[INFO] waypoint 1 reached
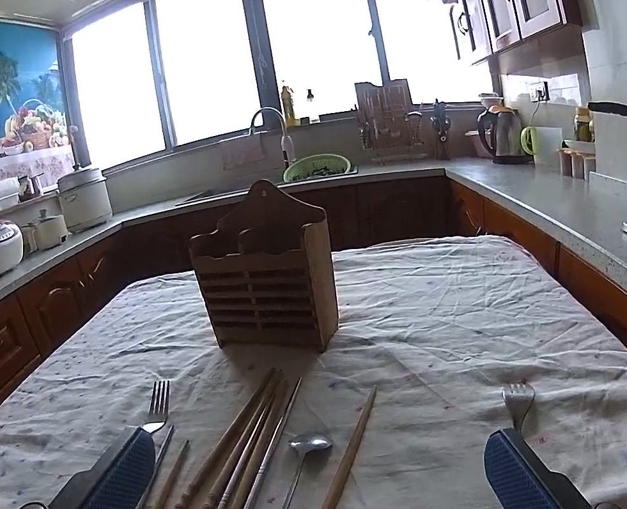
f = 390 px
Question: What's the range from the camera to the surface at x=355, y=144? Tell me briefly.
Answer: About 1.99 m.

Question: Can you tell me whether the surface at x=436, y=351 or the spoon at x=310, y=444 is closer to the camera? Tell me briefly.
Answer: That's the spoon at x=310, y=444.

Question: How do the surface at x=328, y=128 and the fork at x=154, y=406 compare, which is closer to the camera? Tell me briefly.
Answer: Looks like the fork at x=154, y=406.

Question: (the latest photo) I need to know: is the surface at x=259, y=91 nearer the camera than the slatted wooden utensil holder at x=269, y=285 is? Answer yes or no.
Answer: no

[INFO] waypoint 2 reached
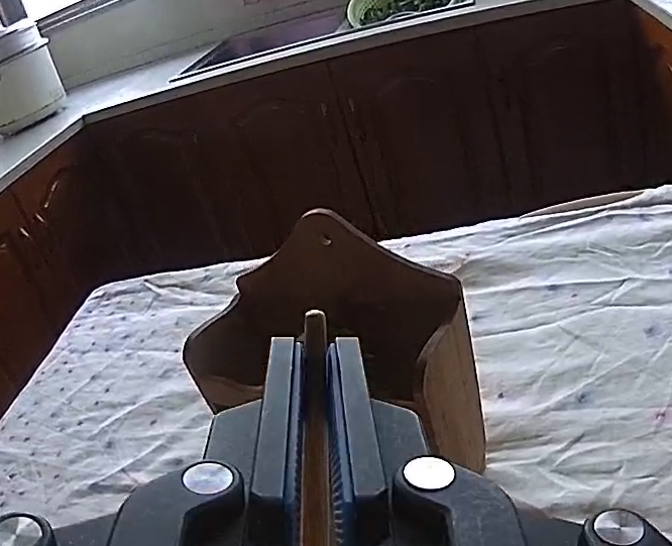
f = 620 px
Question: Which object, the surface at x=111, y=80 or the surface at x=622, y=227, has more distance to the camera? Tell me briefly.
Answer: The surface at x=111, y=80 is farther.

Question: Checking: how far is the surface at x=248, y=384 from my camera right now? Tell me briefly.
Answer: That's 0.36 m.

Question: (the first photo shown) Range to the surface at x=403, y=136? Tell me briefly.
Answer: About 1.82 m from the camera.

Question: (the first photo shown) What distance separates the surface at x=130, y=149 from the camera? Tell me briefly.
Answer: That's 2.36 m.

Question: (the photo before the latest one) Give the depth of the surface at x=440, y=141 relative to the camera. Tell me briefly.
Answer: Depth: 1.77 m.

